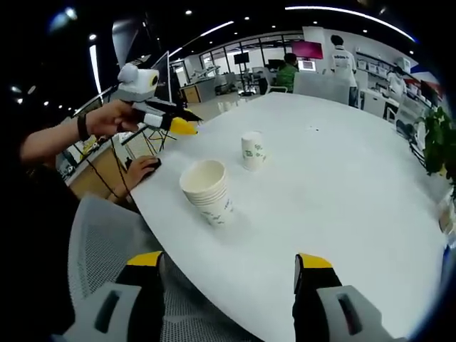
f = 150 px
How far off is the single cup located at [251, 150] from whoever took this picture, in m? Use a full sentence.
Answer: From the viewpoint of this photo, the single cup located at [251, 150] is 0.344 m away.
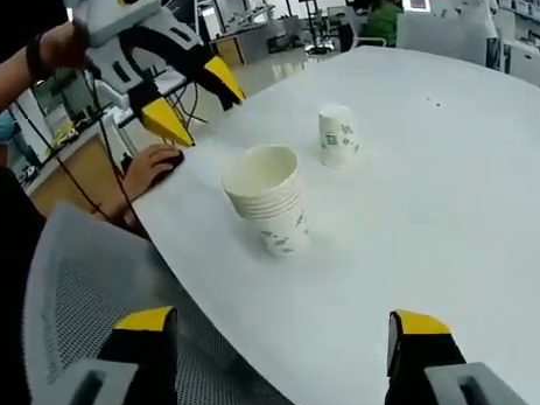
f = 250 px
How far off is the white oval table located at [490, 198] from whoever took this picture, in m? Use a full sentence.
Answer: From the viewpoint of this photo, the white oval table located at [490, 198] is 0.252 m away.
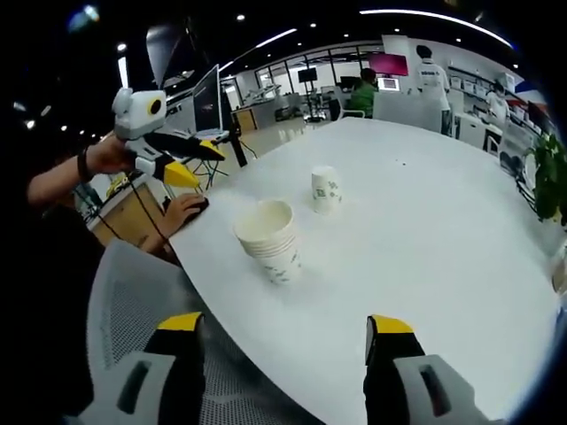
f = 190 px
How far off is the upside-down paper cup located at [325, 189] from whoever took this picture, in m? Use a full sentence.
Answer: From the viewpoint of this photo, the upside-down paper cup located at [325, 189] is 0.334 m away.
